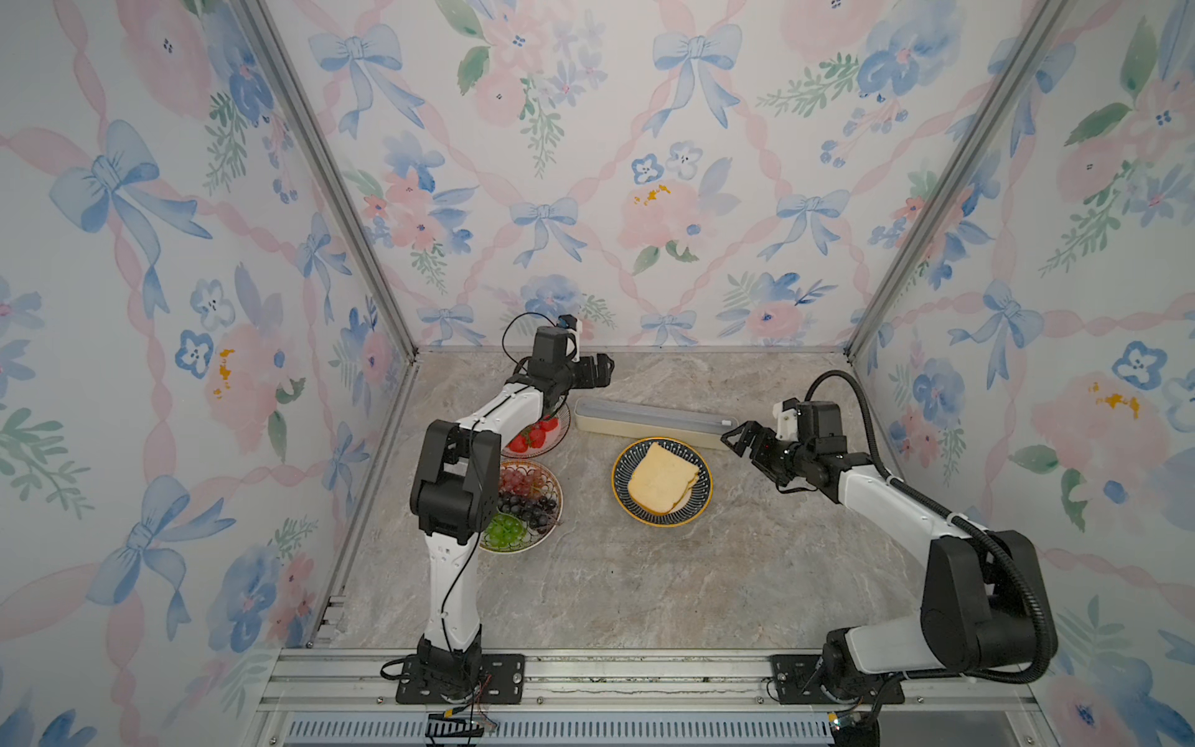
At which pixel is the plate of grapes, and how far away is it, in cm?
(533, 498), 92.9 cm
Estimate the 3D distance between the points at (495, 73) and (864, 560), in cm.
109.9
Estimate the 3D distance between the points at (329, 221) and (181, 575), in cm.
66.7
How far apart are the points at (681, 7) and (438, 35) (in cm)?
38.9
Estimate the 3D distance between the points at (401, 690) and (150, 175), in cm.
78.3
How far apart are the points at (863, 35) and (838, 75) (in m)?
0.06
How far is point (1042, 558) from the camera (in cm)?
72.8
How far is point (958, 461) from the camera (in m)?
0.91
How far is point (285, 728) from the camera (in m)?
0.72
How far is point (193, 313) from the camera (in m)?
0.60
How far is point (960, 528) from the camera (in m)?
0.49
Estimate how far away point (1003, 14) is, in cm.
72.6
